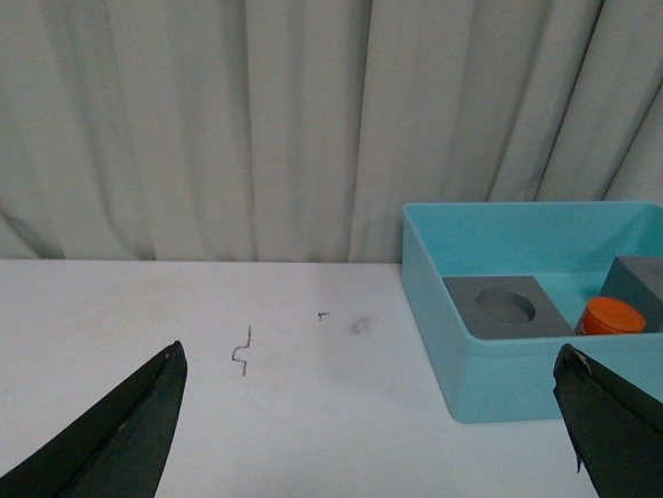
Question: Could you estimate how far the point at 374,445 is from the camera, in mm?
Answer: Around 375 millimeters.

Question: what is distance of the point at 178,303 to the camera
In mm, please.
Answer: Around 525 millimeters.

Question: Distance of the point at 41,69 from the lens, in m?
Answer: Around 0.444 meters.

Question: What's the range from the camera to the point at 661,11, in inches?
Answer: Around 17.3 inches.

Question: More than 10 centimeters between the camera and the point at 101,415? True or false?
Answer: False.

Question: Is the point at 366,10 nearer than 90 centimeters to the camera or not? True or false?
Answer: True.

